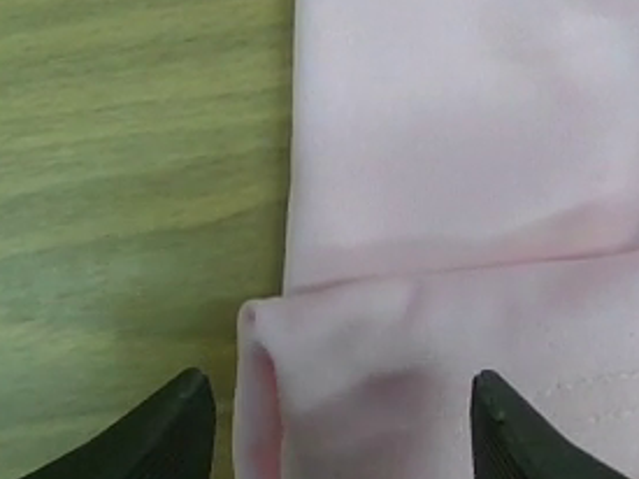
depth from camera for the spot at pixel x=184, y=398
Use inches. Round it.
It's roughly 5in from the lens.

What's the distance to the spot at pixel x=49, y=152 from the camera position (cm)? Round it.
The spot at pixel x=49, y=152 sits about 19cm away.

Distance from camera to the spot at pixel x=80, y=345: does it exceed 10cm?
yes

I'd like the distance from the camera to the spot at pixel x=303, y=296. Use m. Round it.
The camera is 0.17m from the spot at pixel x=303, y=296.

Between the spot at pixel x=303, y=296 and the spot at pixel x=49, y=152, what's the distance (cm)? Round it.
That's roughly 6cm.

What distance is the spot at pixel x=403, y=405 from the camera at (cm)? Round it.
It's 16cm away.

